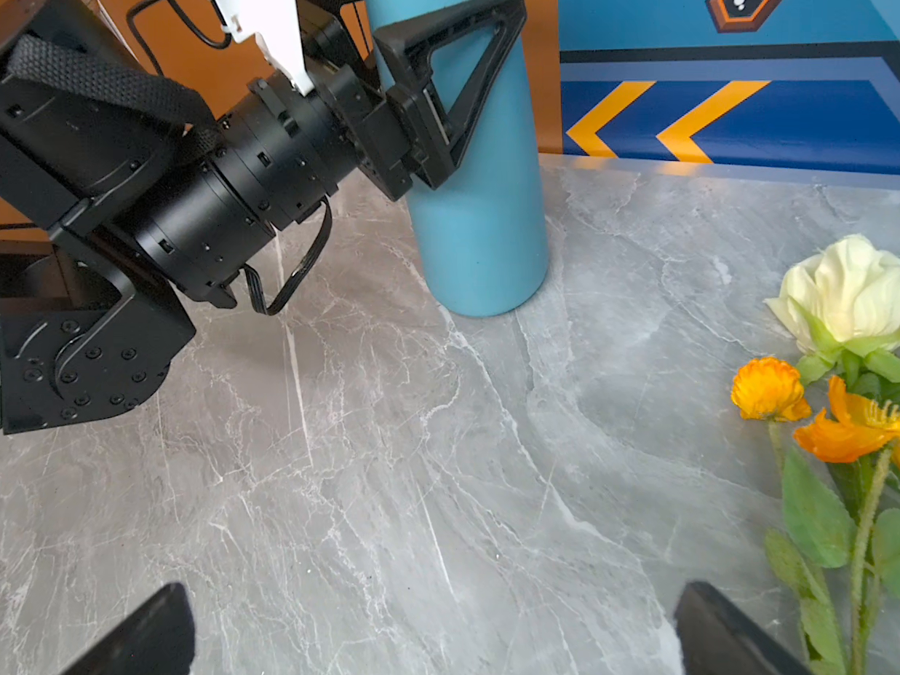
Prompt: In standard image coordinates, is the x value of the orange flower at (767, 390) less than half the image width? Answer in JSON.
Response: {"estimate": "no"}

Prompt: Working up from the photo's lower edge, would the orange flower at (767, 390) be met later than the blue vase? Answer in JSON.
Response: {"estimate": "no"}

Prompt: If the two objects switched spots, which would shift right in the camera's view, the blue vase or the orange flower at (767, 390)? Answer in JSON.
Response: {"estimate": "the blue vase"}

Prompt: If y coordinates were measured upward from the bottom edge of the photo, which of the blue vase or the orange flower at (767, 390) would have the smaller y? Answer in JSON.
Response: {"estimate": "the orange flower"}

